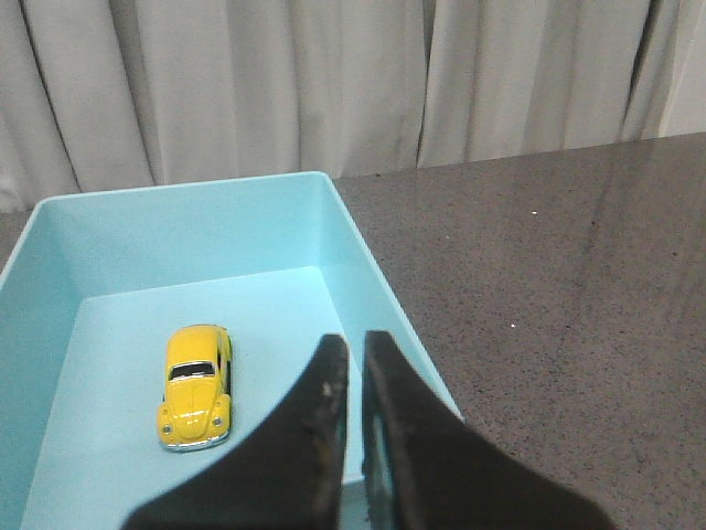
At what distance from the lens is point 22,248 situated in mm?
382

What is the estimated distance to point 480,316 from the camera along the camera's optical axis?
48.7 cm

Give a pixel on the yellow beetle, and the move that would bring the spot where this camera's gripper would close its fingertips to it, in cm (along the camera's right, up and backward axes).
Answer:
[198,388], offset (-10.4, -6.4, -25.0)

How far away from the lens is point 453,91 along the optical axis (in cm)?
71.0

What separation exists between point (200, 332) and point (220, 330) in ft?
0.060

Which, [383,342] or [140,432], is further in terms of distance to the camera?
[140,432]

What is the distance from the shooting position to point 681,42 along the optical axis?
81.2cm

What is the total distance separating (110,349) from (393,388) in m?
0.407

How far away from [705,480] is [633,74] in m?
0.639

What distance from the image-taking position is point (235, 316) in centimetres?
47.2

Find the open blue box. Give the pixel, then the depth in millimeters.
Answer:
[370, 260], 372 millimeters

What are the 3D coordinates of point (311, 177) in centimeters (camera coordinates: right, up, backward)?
(-3.8, 5.9, -49.0)

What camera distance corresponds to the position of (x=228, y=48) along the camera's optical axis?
0.596 m

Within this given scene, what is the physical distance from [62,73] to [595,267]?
58.1cm

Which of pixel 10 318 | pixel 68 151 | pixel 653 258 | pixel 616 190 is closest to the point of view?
pixel 10 318

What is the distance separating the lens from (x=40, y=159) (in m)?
0.602

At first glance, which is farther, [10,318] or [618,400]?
[618,400]

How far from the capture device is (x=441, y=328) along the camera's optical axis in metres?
0.470

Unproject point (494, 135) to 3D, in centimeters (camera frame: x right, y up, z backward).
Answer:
(20.4, 15.6, -79.1)
